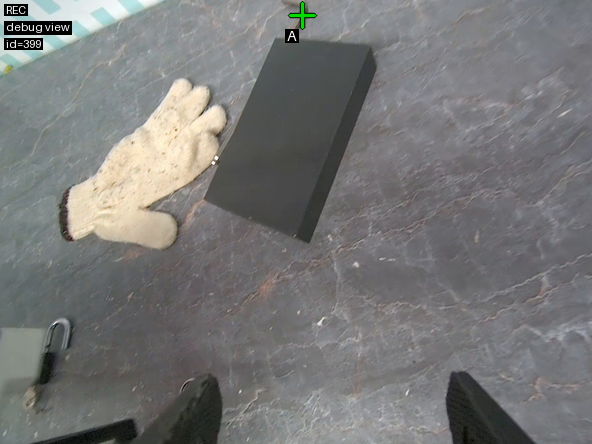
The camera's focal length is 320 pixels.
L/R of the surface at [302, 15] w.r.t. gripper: Left
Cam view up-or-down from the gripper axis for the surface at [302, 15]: Up
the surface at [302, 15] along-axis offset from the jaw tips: 12.5in
